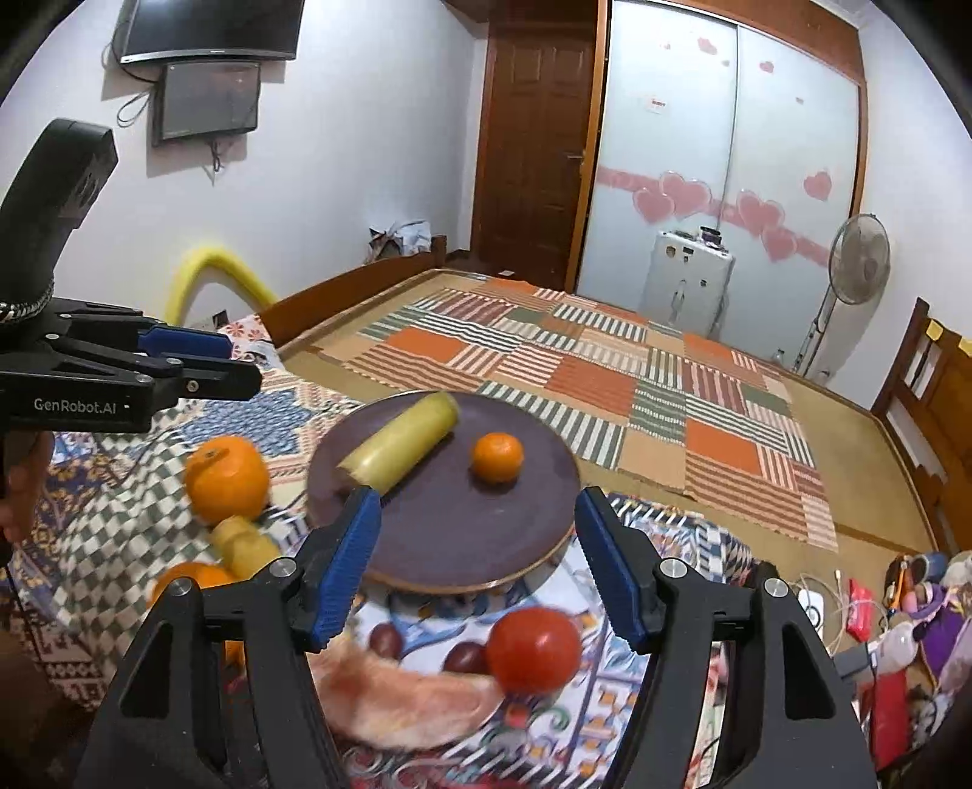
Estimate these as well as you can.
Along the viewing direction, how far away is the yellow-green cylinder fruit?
25.4 cm
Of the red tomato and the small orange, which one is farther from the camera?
the small orange
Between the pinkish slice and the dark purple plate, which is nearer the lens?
the pinkish slice
